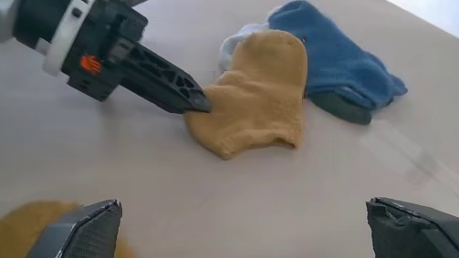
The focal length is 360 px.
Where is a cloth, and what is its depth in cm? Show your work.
Position in the image: (256, 98)
Opposite edges: (224, 73), (301, 131)
Size in the image = sqrt((301 - 224)^2 + (131 - 73)^2) = 96 px
Real size: about 8.0 cm
Distance from the camera = focal length * real size / size in the image = 360 * 8.0 / 96 = 30.0 cm
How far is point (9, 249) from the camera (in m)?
0.170
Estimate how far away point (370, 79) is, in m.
0.341
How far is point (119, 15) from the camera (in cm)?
22.3
